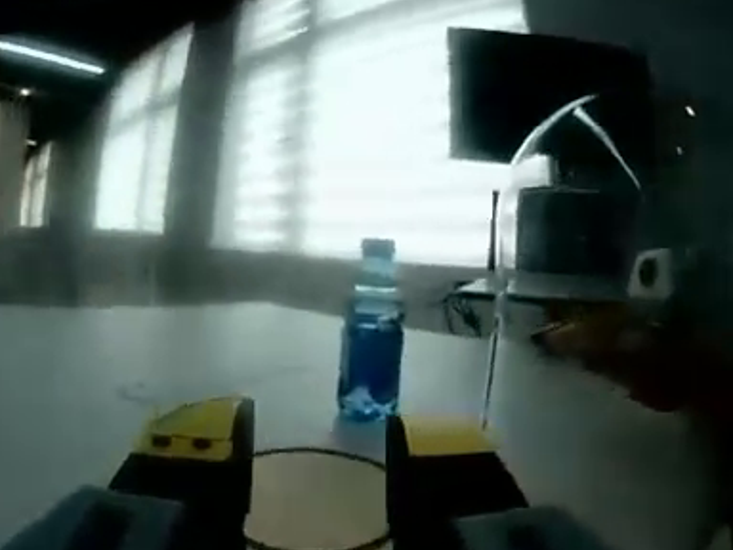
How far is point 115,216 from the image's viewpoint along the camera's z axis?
332.5 centimetres

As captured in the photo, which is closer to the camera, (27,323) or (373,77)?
(27,323)

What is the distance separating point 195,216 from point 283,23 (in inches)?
54.05

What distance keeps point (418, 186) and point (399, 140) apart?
22.4cm

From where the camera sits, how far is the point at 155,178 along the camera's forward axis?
285.9 centimetres

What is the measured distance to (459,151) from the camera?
37.66 inches

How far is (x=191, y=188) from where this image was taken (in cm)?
252.6

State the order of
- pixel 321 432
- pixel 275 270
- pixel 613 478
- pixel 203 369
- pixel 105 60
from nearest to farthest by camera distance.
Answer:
pixel 613 478 → pixel 321 432 → pixel 203 369 → pixel 275 270 → pixel 105 60

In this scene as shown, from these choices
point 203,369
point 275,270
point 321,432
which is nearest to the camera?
point 321,432

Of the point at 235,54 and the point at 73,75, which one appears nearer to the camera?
the point at 235,54

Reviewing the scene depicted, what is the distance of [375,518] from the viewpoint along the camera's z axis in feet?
0.80

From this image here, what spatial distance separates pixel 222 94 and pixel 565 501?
2.76 meters

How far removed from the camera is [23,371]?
383 mm

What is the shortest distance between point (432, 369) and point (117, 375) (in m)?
0.50

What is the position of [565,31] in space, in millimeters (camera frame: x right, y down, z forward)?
(760, -864, 1152)

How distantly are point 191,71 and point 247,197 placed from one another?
1.44 meters

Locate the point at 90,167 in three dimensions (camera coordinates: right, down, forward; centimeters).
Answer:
(-331.5, -123.2, 389.9)

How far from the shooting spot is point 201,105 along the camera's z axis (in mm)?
2527

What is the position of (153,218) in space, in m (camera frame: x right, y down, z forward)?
(-1.674, -0.418, 2.841)

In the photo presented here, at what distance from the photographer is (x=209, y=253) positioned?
2.37 meters

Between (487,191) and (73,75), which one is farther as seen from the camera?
(73,75)

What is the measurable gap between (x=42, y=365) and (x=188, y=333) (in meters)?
0.37

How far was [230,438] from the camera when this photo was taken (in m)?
0.09
